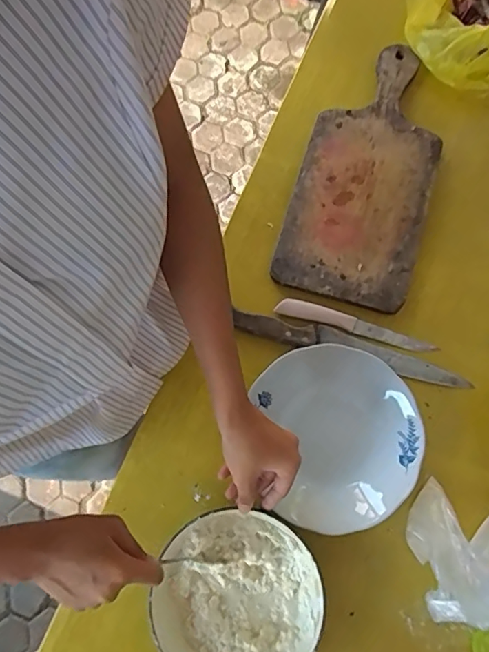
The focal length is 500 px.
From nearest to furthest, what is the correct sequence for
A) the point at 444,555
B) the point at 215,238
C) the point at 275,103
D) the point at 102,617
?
the point at 215,238
the point at 444,555
the point at 102,617
the point at 275,103

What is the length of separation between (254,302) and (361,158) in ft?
0.775

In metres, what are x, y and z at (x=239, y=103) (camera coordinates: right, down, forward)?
(-0.016, -0.692, 1.570)

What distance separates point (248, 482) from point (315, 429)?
0.133m

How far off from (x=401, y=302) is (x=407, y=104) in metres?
0.282

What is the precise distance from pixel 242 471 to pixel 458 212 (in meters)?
0.428

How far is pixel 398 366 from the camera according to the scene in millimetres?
600

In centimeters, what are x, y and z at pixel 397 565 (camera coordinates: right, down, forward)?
(16.8, 26.3, 55.4)

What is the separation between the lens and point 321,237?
62.9 cm

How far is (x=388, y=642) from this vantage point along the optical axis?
21.17 inches

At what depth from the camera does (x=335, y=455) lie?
0.575 metres

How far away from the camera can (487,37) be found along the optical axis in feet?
2.074

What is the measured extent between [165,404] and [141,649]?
260 millimetres

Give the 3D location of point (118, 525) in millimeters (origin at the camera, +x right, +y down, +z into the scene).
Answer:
(-118, 187, 472)

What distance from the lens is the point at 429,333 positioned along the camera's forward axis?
1.987ft

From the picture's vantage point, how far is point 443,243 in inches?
24.78

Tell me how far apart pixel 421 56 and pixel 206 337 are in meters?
0.512

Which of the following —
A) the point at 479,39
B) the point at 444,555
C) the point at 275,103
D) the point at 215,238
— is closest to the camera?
the point at 215,238

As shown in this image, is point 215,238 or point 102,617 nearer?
point 215,238

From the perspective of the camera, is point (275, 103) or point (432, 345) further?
point (275, 103)

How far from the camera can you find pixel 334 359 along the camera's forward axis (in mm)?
584

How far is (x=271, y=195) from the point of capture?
65.8 centimetres

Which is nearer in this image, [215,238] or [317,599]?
[215,238]
